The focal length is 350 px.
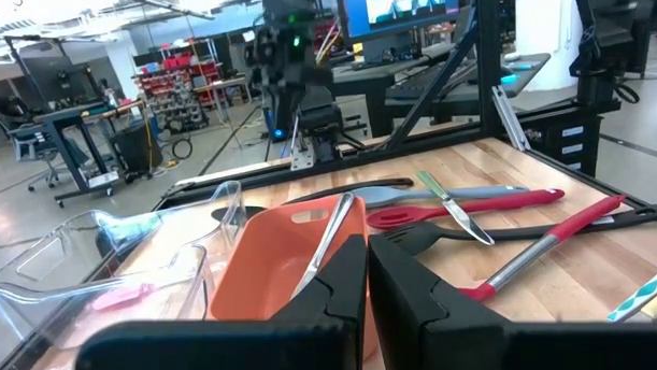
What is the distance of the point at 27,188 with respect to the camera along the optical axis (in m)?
3.481

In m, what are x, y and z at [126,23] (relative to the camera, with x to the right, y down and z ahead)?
(-2.260, -1.811, 3.910)

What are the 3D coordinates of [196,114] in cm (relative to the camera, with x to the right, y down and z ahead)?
(-156.5, -83.5, 414.7)

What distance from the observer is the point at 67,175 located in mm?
3591

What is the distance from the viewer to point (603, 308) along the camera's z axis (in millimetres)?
281

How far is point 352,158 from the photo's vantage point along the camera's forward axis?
69.0cm

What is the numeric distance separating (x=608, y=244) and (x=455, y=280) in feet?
0.522

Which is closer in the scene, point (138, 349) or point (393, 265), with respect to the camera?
point (138, 349)

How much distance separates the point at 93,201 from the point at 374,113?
9.255ft

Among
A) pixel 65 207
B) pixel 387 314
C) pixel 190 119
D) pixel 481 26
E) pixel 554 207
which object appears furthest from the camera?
pixel 190 119

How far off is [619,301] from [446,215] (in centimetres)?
20.1

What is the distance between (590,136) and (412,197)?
0.585 m

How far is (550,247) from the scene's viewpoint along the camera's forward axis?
33.3 cm

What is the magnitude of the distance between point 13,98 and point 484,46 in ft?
15.275

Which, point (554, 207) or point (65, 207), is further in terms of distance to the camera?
point (65, 207)

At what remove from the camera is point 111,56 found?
12.971 feet

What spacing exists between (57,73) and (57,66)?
0.076 metres

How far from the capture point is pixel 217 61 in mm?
4115

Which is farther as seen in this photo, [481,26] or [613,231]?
[481,26]

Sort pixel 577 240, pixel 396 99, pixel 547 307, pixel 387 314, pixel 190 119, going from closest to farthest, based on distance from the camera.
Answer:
pixel 387 314
pixel 547 307
pixel 577 240
pixel 396 99
pixel 190 119

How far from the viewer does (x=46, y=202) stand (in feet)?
10.085

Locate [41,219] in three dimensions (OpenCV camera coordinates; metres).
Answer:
(-2.282, 0.278, 2.774)

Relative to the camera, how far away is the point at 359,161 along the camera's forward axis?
27.09 inches
